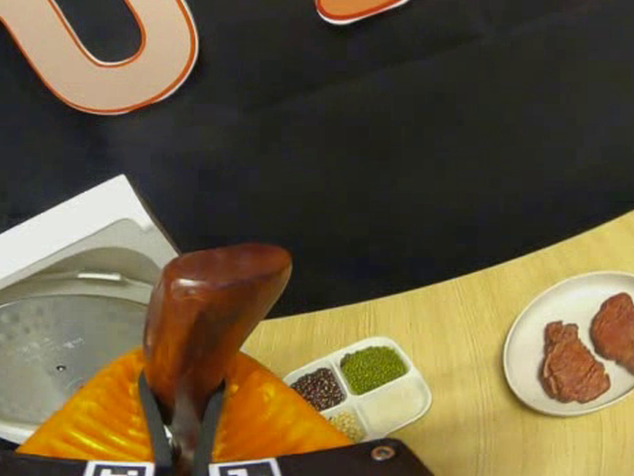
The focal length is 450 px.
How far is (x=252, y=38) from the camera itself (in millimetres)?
450

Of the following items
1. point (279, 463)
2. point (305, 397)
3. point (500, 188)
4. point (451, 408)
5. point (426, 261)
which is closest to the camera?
point (279, 463)

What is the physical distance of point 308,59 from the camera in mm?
468

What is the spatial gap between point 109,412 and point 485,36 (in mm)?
526

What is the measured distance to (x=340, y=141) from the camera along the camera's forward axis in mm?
544

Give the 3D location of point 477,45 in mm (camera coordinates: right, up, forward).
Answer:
(207, 233, 449)

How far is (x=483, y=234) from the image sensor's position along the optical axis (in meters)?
0.643

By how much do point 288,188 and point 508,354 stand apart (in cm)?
38.2

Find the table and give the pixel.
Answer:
[528, 465]

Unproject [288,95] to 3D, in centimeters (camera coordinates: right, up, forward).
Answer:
(-2.9, 19.3, 50.1)

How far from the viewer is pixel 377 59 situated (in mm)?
466

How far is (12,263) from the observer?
0.160 m

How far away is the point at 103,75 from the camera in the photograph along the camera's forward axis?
0.481 metres

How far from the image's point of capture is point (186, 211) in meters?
0.639

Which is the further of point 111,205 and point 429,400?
point 429,400

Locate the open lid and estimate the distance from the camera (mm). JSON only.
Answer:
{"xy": [21, 328], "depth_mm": 188}

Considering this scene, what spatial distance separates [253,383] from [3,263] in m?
0.131

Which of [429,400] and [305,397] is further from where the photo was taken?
[305,397]

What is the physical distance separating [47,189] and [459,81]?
65.3 centimetres

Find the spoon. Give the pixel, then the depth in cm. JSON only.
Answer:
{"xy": [211, 308], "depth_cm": 9.1}
